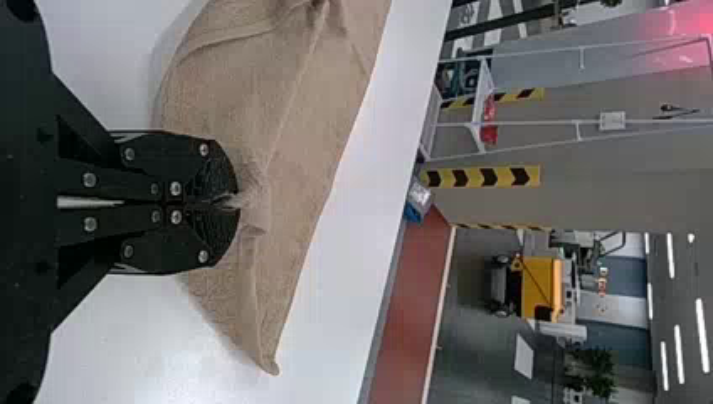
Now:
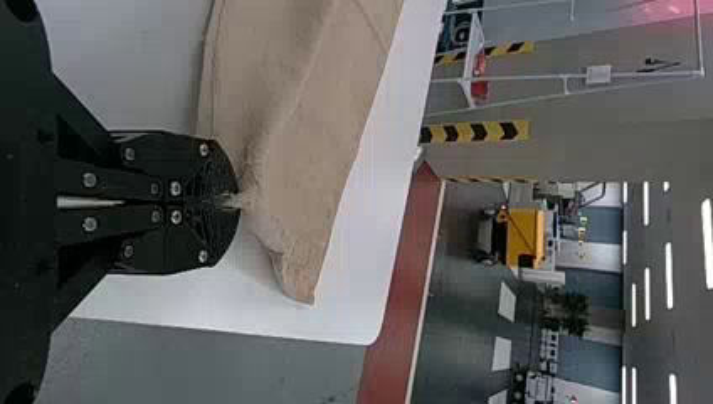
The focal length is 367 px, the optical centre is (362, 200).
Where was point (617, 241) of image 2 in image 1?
[642, 294]
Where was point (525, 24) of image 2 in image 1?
[535, 71]
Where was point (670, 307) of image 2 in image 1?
[706, 370]
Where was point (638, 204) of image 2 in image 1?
[662, 255]
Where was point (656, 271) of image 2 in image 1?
[687, 329]
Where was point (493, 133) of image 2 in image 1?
[504, 179]
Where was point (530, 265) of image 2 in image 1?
[548, 317]
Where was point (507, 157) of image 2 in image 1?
[519, 203]
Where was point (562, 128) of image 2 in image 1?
[576, 175]
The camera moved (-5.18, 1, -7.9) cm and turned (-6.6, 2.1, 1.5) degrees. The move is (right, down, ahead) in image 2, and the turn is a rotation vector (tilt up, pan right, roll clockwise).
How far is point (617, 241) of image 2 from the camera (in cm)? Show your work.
Match in image 1: (642, 294)
Lens distortion: small
With the camera's turn undone = (642, 294) rotated by (6.6, -2.1, -1.5) degrees = (617, 241)
Shift in x = 617 - 617 = 0 px, too small to triangulate
Depth ~ 1298.0 cm
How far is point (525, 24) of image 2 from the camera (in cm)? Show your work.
Match in image 1: (535, 71)
Lens distortion: small
With the camera's turn undone = (535, 71) rotated by (6.6, -2.1, -1.5) degrees = (523, 19)
Shift in y = 19 - 24 = -5 px, too small to triangulate
Depth ~ 247.1 cm
